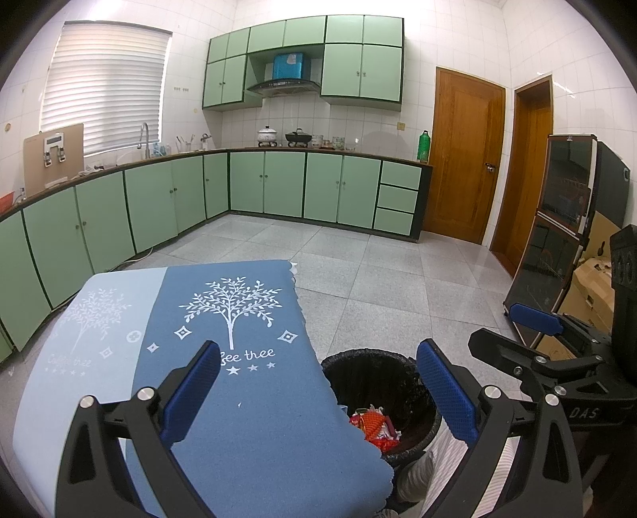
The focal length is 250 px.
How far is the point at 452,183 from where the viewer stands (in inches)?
90.10

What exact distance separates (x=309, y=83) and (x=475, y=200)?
2.186m

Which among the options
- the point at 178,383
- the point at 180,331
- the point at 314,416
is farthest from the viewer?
the point at 180,331

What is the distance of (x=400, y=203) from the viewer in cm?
209.0

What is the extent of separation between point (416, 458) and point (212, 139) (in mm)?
3462

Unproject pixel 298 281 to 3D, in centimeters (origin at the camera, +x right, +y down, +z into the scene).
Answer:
(-12.1, 6.4, 149.7)

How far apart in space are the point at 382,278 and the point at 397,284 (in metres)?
0.109

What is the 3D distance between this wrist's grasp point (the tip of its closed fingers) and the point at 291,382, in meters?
0.219

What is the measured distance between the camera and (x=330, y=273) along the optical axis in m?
1.611

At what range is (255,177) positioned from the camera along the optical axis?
2397mm

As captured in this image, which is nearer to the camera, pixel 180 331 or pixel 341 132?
pixel 180 331

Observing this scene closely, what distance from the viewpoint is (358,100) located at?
1904 millimetres

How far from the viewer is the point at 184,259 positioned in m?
1.644

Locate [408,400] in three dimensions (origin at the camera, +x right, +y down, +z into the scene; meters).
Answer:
(0.252, 0.361, 0.581)

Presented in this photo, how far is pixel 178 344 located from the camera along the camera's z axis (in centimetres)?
34.4

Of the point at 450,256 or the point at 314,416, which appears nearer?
the point at 314,416

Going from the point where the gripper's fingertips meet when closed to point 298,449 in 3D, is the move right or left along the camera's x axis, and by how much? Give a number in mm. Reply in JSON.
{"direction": "left", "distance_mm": 23}

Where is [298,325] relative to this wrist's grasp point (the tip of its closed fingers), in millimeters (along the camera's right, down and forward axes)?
(-35, 59, 286)

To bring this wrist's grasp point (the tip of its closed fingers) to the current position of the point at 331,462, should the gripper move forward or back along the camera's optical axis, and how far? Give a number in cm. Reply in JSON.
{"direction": "forward", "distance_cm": 8.3}

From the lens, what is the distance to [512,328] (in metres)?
1.139

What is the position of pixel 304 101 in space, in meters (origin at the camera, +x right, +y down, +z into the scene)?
(-0.160, -1.962, 2.328)

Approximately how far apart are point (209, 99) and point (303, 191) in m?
1.727

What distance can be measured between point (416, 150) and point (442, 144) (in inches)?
12.13

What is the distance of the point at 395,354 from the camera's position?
62.5 centimetres

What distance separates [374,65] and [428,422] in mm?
2580

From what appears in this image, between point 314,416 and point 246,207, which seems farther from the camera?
point 246,207

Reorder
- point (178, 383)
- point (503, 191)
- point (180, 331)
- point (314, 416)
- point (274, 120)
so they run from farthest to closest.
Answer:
point (274, 120) → point (503, 191) → point (180, 331) → point (314, 416) → point (178, 383)
